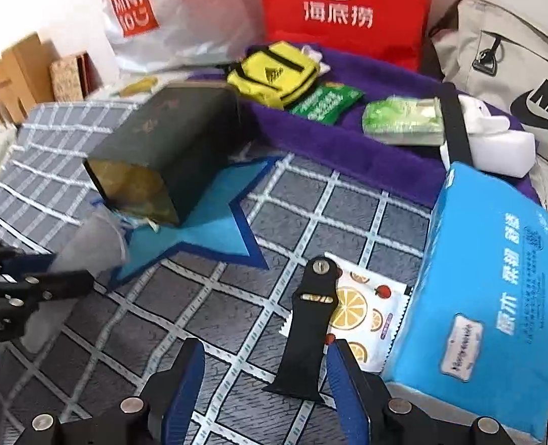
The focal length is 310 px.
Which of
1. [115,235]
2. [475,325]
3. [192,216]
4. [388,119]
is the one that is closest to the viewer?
[475,325]

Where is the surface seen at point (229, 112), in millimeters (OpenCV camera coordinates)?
(-36, -93, 247)

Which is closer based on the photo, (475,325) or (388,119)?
(475,325)

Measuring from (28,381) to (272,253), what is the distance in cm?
19.5

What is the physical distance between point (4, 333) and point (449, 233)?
228 mm

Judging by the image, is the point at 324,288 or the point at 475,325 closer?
the point at 475,325

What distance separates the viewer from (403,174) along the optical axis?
0.221 meters

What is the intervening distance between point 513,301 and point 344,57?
14.53 inches

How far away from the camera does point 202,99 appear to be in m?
0.233

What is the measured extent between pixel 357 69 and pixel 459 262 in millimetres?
327

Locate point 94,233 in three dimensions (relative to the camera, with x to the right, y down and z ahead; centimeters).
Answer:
(-11.8, 0.4, 18.0)

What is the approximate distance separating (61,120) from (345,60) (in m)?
0.406

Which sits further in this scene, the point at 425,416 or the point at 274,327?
the point at 274,327

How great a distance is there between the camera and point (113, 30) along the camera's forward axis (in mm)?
395

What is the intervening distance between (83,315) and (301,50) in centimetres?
38.5

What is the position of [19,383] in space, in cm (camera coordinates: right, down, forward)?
(-17.5, 10.2, 13.6)

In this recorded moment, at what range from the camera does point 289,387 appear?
0.473 ft

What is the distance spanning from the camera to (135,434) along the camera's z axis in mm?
58

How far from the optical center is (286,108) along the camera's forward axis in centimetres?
31.2

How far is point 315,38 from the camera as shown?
391mm

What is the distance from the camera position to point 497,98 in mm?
293

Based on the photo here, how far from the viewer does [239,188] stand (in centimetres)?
24.8

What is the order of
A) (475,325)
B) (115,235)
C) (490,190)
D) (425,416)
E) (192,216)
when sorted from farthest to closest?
(192,216) > (115,235) > (490,190) > (475,325) > (425,416)
